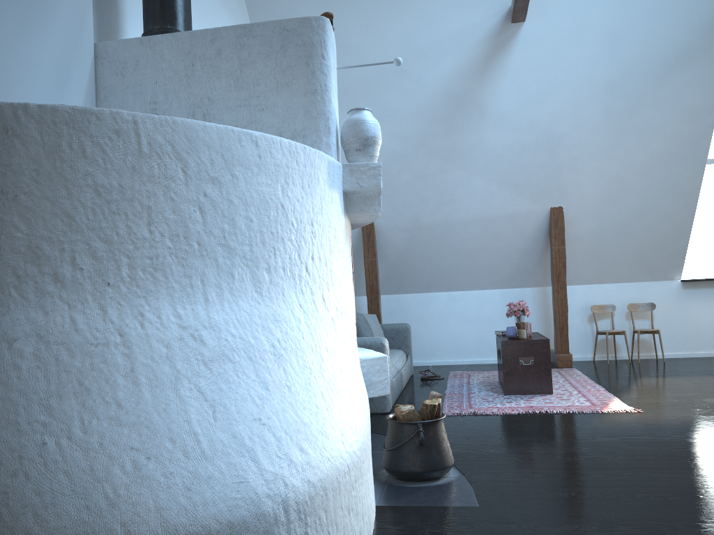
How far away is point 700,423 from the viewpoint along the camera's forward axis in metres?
4.10

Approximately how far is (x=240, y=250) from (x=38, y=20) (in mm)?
1502

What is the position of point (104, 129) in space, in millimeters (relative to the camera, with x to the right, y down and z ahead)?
(-781, -429, 1916)

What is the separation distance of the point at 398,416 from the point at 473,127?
420cm

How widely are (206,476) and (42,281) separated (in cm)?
75

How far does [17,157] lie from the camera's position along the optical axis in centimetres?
182

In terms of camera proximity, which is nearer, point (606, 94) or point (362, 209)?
point (362, 209)

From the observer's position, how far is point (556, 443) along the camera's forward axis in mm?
3785

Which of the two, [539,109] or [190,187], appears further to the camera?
[539,109]

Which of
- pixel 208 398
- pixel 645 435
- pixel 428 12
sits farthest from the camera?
pixel 428 12

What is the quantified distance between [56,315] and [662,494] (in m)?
2.61

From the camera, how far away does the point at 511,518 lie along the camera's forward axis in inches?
102

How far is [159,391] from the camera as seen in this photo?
1.78m

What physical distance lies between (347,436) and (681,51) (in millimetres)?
5565

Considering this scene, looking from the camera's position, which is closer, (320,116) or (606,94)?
(320,116)

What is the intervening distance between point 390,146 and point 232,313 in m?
5.06

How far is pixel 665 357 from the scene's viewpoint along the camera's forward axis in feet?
24.9

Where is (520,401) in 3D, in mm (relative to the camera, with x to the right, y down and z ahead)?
(1379, 1132, 5215)

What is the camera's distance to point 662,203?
6976 mm

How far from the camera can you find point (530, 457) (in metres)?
3.51

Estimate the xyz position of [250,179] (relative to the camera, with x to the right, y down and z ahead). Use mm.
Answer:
(-385, -319, 2238)

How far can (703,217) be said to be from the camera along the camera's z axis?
869 inches

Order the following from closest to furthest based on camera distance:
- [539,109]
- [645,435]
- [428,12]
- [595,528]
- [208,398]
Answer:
[208,398], [595,528], [645,435], [428,12], [539,109]
